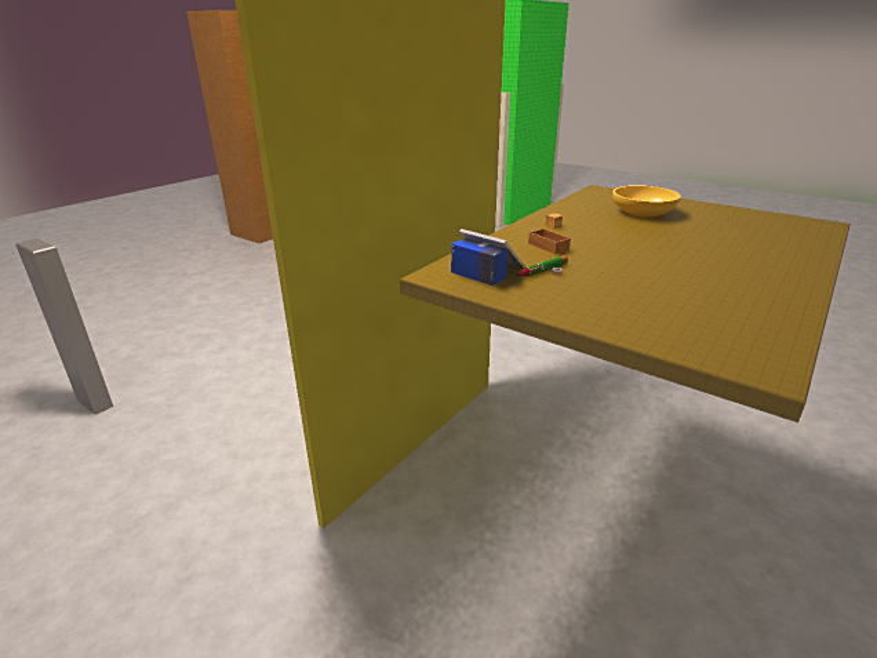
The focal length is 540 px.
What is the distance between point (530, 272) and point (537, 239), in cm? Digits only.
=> 15.5
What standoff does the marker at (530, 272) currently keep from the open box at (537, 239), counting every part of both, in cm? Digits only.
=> 4.2
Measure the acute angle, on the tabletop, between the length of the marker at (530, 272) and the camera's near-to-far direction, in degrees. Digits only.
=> 54
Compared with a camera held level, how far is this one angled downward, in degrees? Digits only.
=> 29
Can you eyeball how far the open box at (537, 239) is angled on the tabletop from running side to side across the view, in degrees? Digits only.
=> 55
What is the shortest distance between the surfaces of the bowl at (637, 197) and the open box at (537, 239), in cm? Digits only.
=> 25.1
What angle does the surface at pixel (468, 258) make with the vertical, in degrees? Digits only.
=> 0
